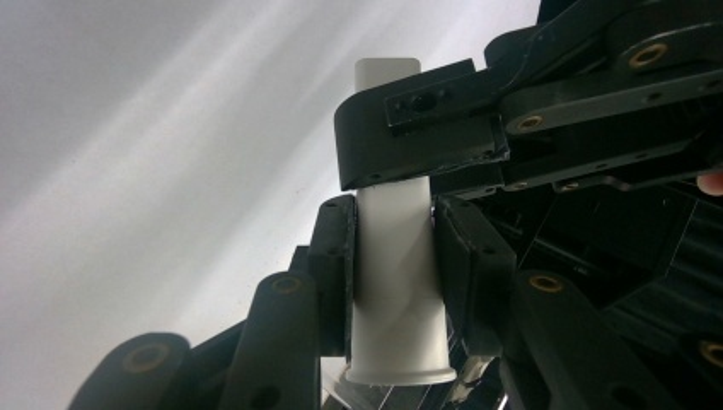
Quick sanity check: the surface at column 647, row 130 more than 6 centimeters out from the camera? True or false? True.
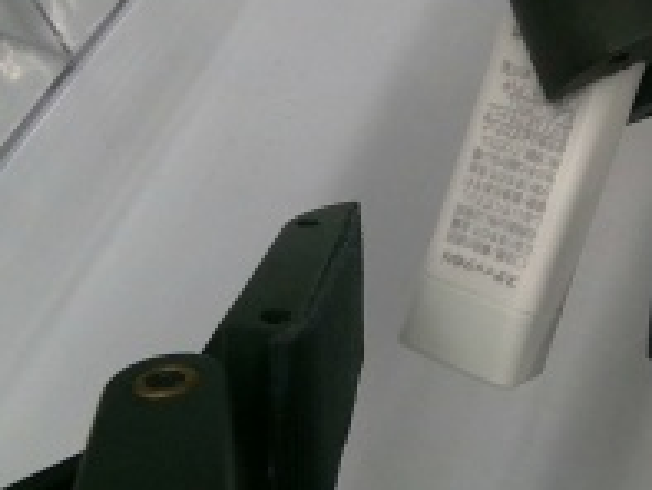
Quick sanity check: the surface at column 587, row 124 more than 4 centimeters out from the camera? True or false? True.
